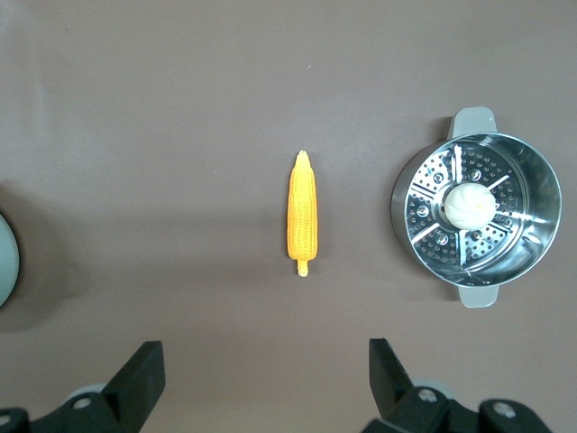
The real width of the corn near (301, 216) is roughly 5 centimetres.
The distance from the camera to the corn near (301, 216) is 56 centimetres.
